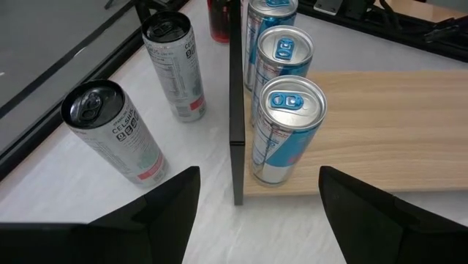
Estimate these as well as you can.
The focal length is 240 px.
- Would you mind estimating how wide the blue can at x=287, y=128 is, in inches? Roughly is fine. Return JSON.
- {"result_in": 2}
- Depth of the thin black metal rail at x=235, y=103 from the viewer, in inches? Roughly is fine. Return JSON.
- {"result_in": 7}
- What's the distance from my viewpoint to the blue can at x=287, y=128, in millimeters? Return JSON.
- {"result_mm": 175}
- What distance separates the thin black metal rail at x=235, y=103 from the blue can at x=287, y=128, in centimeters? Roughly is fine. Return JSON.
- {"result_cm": 4}
